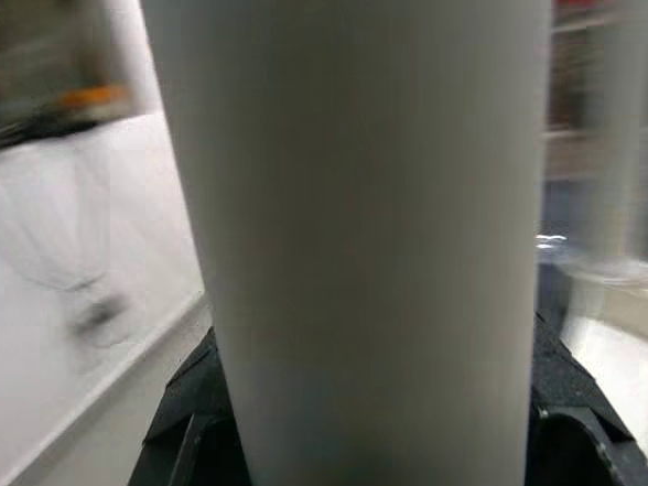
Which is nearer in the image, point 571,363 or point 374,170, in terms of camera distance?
point 374,170

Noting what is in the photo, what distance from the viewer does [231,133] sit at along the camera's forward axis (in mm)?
51

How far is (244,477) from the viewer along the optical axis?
6.4 cm

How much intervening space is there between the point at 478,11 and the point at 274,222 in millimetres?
32

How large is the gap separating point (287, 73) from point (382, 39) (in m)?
0.011

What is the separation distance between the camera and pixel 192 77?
50 mm

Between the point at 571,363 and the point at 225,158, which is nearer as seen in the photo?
the point at 225,158

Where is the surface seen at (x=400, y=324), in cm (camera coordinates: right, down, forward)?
(0.9, 1.0, 5.4)

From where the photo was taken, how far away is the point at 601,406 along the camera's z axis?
0.213ft

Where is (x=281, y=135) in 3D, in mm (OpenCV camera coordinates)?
(-5, -12, 50)

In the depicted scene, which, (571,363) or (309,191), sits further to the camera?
(571,363)

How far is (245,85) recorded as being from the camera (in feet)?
0.163

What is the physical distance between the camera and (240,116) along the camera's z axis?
0.051 metres

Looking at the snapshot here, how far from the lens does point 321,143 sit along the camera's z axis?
0.164 feet

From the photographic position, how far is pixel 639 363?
0.895 feet

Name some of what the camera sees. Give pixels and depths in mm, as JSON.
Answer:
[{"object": "white leg", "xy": [355, 227], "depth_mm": 52}]
